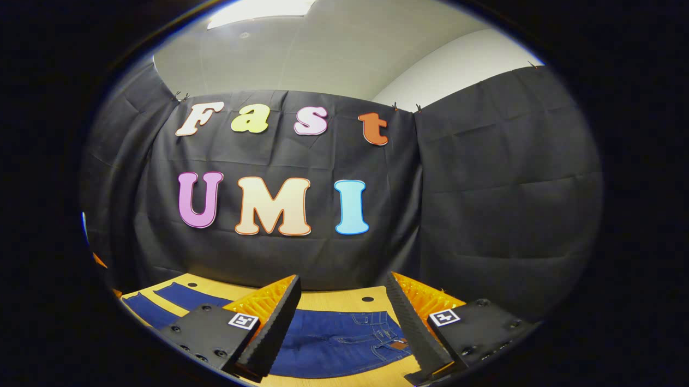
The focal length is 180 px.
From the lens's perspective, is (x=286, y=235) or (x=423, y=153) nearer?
(x=286, y=235)

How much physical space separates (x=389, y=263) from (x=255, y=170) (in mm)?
866

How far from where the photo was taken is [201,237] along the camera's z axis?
0.539 meters

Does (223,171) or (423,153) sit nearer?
(223,171)

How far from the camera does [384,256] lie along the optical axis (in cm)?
84.6

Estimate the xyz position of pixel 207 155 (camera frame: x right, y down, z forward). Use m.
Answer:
(-0.613, -0.201, 0.581)

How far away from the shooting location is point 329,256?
73.9cm

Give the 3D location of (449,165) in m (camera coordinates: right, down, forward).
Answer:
(0.571, -0.177, 0.812)

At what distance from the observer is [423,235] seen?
0.921 meters

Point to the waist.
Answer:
(370,336)

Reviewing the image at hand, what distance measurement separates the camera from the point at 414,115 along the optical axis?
3.457 ft

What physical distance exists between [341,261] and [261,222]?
0.414 metres

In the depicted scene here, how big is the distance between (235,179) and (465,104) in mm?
1262

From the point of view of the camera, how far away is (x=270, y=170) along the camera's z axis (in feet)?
2.253

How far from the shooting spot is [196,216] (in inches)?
21.21

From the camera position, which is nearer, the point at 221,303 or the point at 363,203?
the point at 221,303

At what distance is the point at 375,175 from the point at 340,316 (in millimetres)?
734

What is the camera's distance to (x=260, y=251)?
63.8 cm
